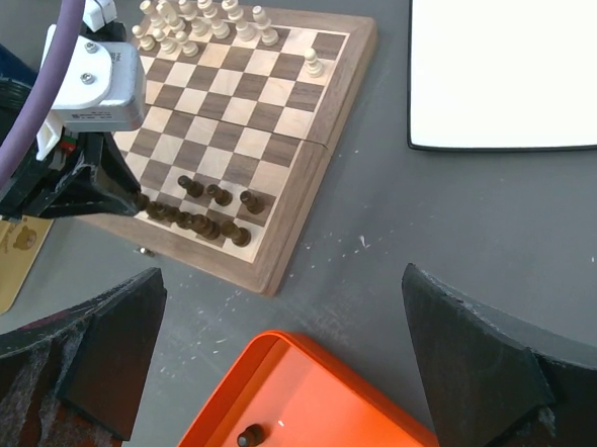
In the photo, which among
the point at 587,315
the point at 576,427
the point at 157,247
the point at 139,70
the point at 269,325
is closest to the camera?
the point at 576,427

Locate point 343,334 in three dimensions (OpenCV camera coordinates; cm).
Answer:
(3.7, 9.1, 32.8)

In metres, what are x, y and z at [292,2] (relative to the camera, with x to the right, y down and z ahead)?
(-0.006, -0.255, 0.453)

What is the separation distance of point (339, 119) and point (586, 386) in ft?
1.09

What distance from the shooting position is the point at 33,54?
1.855ft

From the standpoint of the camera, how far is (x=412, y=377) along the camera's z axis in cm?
30.3

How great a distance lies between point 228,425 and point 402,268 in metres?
0.20

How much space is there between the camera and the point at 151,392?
359 millimetres

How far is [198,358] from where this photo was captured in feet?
1.17

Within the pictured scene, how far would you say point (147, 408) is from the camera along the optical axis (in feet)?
1.17

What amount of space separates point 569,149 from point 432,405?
0.28 meters

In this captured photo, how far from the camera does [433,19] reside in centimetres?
37.4

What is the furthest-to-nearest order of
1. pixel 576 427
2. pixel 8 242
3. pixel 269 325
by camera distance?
pixel 8 242 → pixel 269 325 → pixel 576 427

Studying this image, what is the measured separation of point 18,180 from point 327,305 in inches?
9.41

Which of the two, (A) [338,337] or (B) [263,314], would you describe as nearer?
(A) [338,337]

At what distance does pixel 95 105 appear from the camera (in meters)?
0.19

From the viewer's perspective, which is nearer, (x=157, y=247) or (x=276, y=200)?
(x=276, y=200)

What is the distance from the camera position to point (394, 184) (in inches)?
13.92

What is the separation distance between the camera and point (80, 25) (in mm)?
150

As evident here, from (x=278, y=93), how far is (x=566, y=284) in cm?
29.4

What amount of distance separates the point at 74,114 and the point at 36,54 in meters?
0.49

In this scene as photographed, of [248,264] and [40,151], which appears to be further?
[248,264]

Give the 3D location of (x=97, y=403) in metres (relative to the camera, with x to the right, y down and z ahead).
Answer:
(-0.049, 0.044, 0.096)
